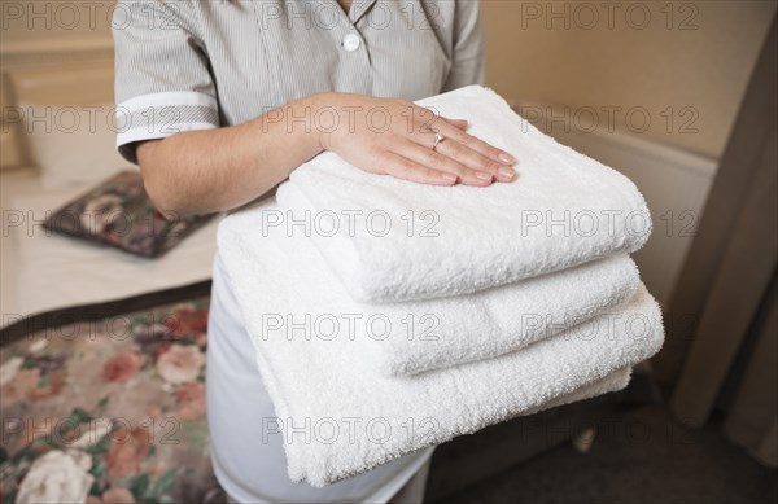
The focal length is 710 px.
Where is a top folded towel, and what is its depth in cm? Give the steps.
Pixel: (467, 218)
Opposite edges: (267, 223), (643, 200)
Size in the image = sqrt((643 - 267)^2 + (223 - 200)^2) = 377 px
Physical size: about 28.7 cm
Depth = focal length * physical size / size in the image = 710 * 28.7 / 377 = 54.1 cm
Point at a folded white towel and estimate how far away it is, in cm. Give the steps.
Pixel: (416, 404)
Opposite edges: (261, 373), (646, 358)
Size in the image = sqrt((646 - 261)^2 + (373 - 358)^2) = 385 px
Physical size: about 30.2 cm
Depth = focal length * physical size / size in the image = 710 * 30.2 / 385 = 55.7 cm
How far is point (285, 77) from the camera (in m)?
0.702
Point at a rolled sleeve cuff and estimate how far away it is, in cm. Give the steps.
Pixel: (162, 118)
Opposite edges: (117, 130), (217, 104)
Size in the image = sqrt((217 - 117)^2 + (130 - 104)^2) = 103 px
Physical size: about 9.8 cm
Depth = focal length * physical size / size in the image = 710 * 9.8 / 103 = 67.6 cm
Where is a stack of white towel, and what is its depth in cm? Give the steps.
Pixel: (440, 297)
Opposite edges: (257, 343), (646, 239)
Size in the image = sqrt((646 - 257)^2 + (343 - 239)^2) = 403 px
Physical size: about 31.4 cm
Depth = focal length * physical size / size in the image = 710 * 31.4 / 403 = 55.3 cm
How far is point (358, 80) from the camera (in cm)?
74.0
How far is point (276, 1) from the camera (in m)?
0.695
